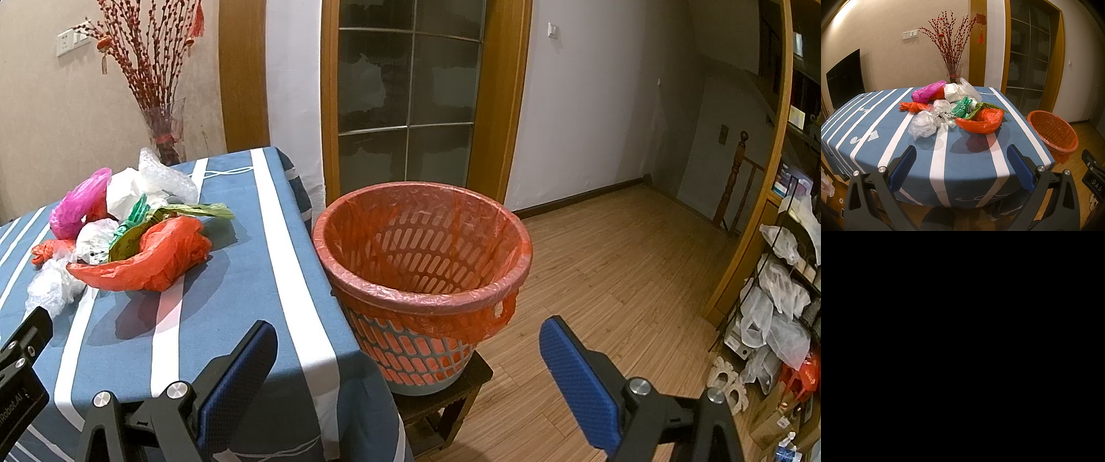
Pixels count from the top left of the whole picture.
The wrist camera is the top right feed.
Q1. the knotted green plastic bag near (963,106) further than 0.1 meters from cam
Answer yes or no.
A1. Yes

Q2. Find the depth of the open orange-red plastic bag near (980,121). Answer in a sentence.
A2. It's roughly 0.230 meters from the lens.

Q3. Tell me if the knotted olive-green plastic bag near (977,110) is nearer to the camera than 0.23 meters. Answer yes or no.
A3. No

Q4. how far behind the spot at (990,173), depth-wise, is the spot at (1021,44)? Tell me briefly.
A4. Just about 0.882 meters.

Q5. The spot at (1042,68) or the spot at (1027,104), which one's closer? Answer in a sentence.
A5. The spot at (1042,68) is closest.

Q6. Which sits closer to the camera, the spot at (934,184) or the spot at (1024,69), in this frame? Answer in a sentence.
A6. It looks like the spot at (934,184) is nearer.

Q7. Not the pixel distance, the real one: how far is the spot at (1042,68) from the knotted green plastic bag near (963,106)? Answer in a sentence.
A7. The distance is about 1.686 meters.

